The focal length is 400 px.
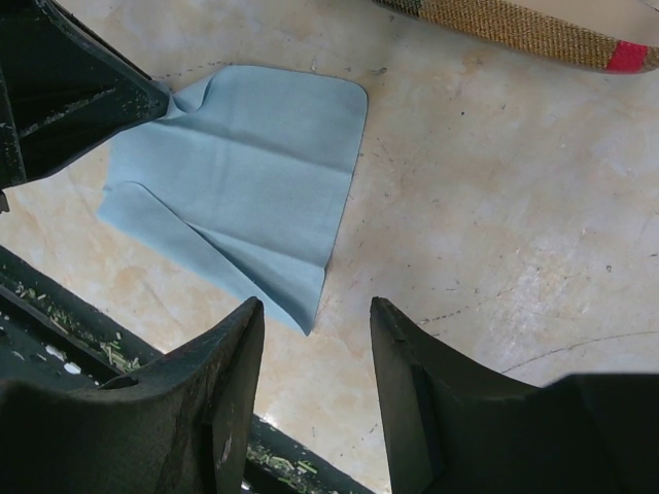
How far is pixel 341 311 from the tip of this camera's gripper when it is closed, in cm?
5.5

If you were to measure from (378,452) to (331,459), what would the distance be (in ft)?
0.088

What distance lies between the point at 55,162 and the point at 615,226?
0.233m

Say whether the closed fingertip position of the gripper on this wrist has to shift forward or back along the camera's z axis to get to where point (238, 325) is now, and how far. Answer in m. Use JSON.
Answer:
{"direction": "back", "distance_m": 0.038}

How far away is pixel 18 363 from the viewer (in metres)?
0.261

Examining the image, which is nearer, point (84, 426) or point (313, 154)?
point (84, 426)

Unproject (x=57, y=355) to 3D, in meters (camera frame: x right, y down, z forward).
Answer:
(-0.173, 0.067, 0.253)

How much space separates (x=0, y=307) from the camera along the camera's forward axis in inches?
10.40

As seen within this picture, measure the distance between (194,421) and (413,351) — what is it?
0.050 meters

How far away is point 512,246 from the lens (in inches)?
6.98

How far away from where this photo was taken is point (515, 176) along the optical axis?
173 millimetres

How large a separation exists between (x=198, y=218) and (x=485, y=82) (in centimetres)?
15.3

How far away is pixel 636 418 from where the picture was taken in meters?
0.032

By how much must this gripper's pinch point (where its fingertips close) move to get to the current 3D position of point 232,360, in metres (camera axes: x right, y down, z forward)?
(-0.019, 0.006, -0.054)

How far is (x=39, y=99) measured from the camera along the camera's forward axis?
0.489 feet

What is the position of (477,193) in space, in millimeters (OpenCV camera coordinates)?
(65, -25, 178)

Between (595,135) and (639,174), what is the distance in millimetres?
23

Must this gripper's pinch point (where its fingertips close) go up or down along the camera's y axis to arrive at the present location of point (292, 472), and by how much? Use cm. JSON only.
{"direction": "down", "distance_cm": 11.3}

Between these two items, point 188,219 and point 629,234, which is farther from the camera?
point 188,219

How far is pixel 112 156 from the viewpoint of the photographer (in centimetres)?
22.2

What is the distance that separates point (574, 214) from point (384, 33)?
0.374ft

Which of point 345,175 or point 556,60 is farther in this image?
point 345,175

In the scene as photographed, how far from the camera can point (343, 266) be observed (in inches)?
7.81

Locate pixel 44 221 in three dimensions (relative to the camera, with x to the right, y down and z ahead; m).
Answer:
(-0.173, -0.017, 0.242)

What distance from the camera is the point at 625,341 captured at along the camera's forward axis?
17.1 cm

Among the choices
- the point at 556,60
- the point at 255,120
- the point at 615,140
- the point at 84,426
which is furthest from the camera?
the point at 255,120

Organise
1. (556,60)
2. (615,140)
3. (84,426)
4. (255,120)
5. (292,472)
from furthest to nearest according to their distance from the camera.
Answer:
(292,472) > (255,120) > (615,140) > (556,60) > (84,426)
